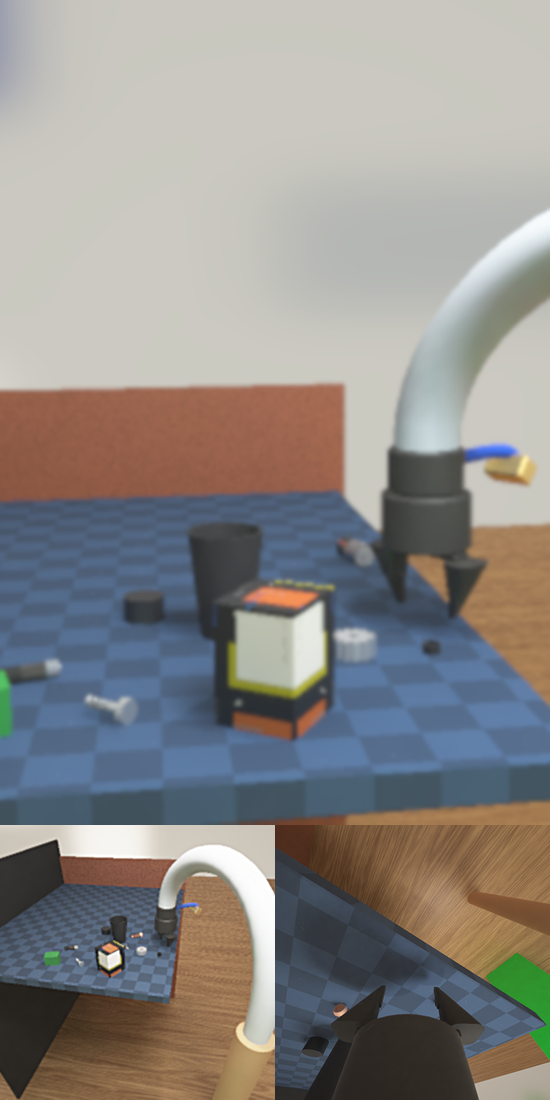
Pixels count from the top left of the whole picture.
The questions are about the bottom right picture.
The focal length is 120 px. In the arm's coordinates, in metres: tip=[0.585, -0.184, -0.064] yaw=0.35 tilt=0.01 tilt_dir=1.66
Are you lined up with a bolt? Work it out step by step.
Bolt: pixel (339, 1010)
Where the gripper would land: (410, 978)
Error right in the picture ≈ -0.107 m
Error up in the picture ≈ -0.060 m
Picture right, in the arm's axes = (cos(yaw), sin(yaw)) = (cos(0.35), sin(0.35)) = (0.939, 0.343)
Picture up, in the arm's axes = (-sin(yaw), cos(yaw)) = (-0.343, 0.939)
Move = error right × picture right + error up × picture up = -0.107 × (0.939, 0.343) + (-0.060) × (-0.343, 0.939) = (-0.080, -0.093) m
Goal = tip + move = (0.585, -0.184) + (-0.080, -0.093) = (0.505, -0.277) m
Distance to move = √((-0.080)² + (-0.093)²) = 0.123 m
Lined up (within 0.02 m)? 0.123 ≥ 0.02, so no
